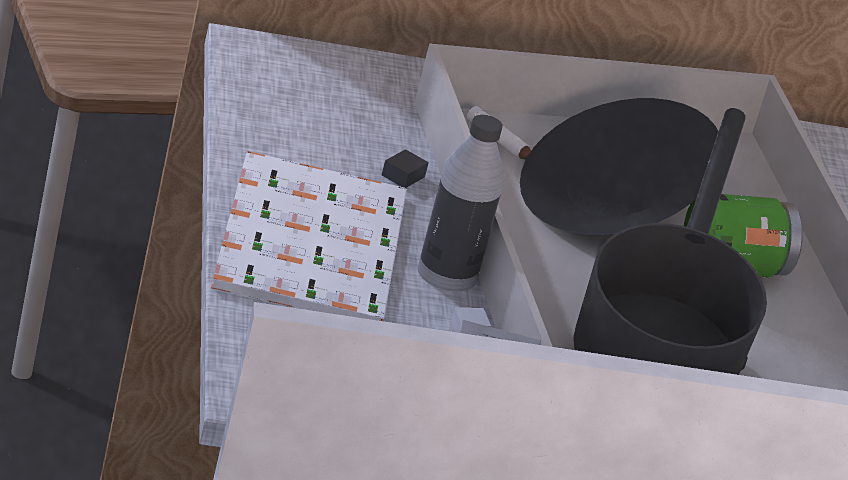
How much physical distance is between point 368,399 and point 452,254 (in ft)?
1.844

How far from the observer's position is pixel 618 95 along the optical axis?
11.144ft

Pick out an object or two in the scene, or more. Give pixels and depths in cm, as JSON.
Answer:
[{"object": "book", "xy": [310, 238], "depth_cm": 306.2}, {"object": "plate", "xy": [618, 166], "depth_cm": 326.0}]

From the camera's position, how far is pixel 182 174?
141.27 inches

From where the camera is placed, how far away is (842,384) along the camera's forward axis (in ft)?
10.068

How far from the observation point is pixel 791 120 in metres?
3.357

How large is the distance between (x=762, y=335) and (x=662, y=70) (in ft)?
1.322

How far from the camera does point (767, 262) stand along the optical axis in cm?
316.0

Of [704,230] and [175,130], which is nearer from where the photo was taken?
[704,230]

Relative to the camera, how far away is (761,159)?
3415mm

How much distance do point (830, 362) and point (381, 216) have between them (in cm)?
47.4

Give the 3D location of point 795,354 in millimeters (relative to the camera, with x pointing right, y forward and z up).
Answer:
(372, 3096, -115)

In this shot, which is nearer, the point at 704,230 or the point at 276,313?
the point at 276,313

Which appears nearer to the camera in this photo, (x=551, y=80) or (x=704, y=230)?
(x=704, y=230)

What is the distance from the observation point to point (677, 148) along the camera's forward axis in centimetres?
325.6

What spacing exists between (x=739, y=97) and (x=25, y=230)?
1441mm

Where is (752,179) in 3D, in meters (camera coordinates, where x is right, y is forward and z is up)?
(0.358, 3.373, 0.066)

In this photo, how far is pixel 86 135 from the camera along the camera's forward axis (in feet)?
15.670
